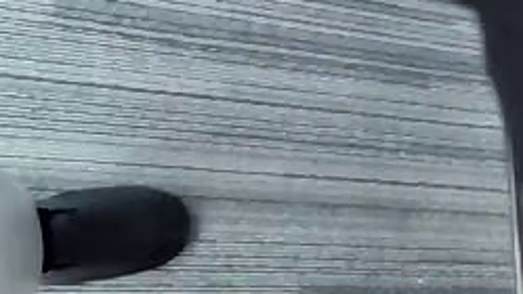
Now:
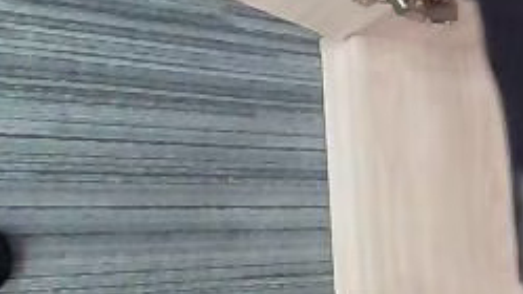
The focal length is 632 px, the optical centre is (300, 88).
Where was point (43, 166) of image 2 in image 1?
[217, 128]
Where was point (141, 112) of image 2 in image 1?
[314, 77]
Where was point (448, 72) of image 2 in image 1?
out of view
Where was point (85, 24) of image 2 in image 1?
out of view
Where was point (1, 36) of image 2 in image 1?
out of view
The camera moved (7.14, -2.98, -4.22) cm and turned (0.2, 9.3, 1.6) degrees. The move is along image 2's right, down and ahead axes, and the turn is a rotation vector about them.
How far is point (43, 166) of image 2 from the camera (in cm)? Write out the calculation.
Same point in image 1: (217, 128)
Lens distortion: small
With the camera's turn undone = (217, 128) rotated by (-0.2, -9.3, -1.6) degrees = (111, 136)
Parallax in x = 111 - 43 = 68 px
Pixels from centre = 111 - 300 = -189 px
Depth = (focal length · move right - pixels from centre · move ahead) / parallax = (632 · 7.14 - (-189) · (-4.22)) / 68 = (4512.48 - 797.58) / 68 = 3714.9 / 68 = 54.6 cm
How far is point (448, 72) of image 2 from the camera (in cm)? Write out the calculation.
Same point in image 1: out of view, so can't triangulate
Estimated depth ≈ 71.3 cm
